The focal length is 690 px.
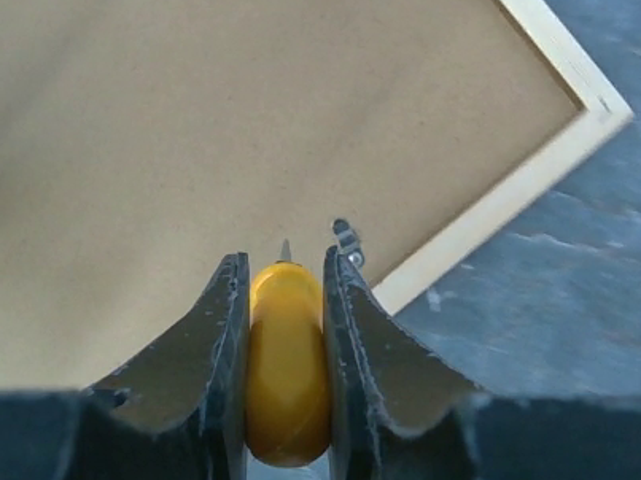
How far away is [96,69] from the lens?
29.5cm

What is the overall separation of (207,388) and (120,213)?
23.4 centimetres

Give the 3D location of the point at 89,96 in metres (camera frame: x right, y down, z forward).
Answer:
(-0.101, -0.063, 0.295)

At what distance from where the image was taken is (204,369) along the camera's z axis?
8.5cm

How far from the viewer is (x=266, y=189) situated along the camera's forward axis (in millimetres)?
302

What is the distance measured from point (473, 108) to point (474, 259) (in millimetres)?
68

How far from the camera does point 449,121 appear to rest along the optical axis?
0.306m

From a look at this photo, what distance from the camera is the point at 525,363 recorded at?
31.6 centimetres

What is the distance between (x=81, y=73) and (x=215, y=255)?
0.099 meters

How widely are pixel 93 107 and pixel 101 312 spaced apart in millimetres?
90

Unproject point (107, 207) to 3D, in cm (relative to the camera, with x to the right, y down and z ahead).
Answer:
(-9.4, -1.4, 29.8)

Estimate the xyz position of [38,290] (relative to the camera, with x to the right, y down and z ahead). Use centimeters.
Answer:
(-12.3, 2.2, 29.8)

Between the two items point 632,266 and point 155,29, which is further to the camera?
point 632,266

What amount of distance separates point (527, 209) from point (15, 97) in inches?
9.18

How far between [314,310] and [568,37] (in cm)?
25.0

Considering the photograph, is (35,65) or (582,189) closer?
(35,65)

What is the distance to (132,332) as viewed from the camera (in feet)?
0.990

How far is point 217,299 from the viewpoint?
0.112m

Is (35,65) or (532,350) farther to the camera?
(532,350)

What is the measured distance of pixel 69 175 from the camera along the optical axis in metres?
0.296

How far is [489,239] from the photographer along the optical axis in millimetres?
313
